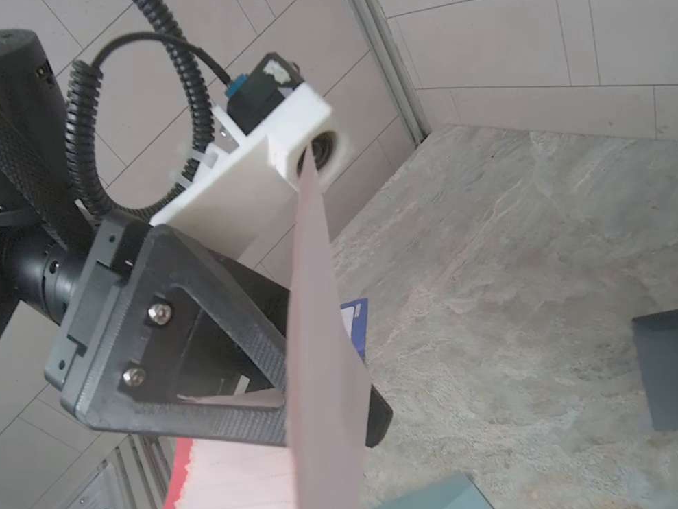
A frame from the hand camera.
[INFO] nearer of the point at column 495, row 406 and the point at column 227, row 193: point at column 227, row 193
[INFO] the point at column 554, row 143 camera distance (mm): 700
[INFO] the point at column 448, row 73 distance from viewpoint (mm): 787
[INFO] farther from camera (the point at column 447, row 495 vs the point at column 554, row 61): point at column 554, row 61
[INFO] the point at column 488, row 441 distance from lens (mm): 458
